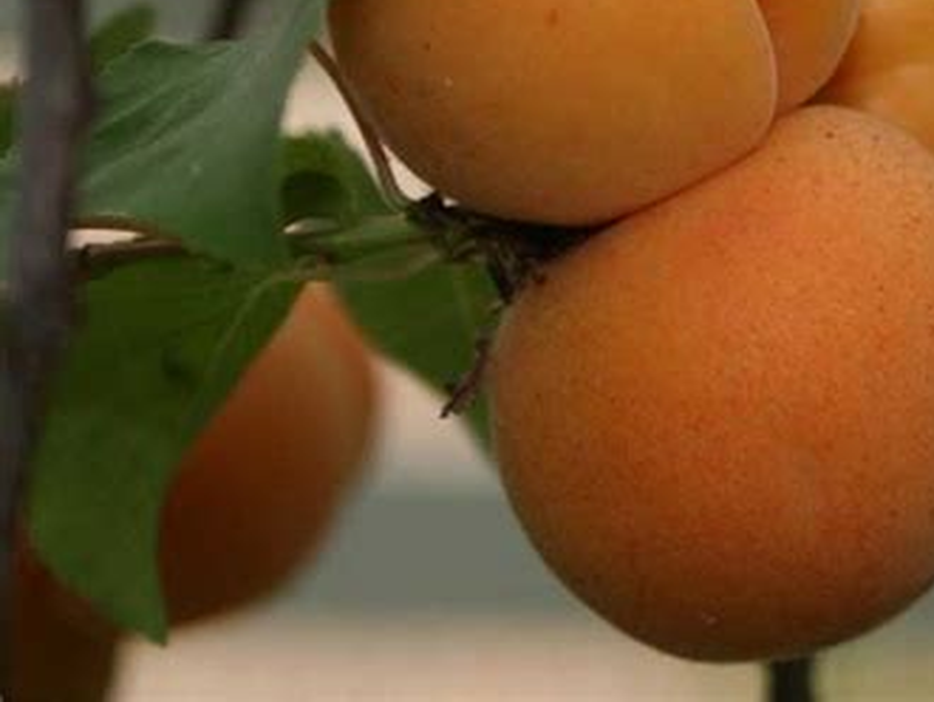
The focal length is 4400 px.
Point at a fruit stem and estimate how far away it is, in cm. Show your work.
Location: (366, 131)
Edges: (318, 43), (406, 208)
Apparent span = sqrt((406 - 318)^2 + (208 - 43)^2) = 187 px
Physical span: about 1.7 cm
Depth = focal length * physical span / apparent span = 4400 * 1.7 / 187 = 40.0 cm
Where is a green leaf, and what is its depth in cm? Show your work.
Location: (140, 420)
Edges: (75, 590), (202, 261)
Apparent span = sqrt((202 - 75)^2 + (590 - 261)^2) = 353 px
Physical span: about 3.4 cm
Depth = focal length * physical span / apparent span = 4400 * 3.4 / 353 = 42.4 cm
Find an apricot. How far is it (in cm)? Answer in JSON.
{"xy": [765, 397], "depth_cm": 37.4}
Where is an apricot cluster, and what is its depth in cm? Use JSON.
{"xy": [714, 179], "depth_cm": 38.3}
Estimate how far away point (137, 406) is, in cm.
42.2
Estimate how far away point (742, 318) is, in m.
0.374
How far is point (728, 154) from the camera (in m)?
0.383
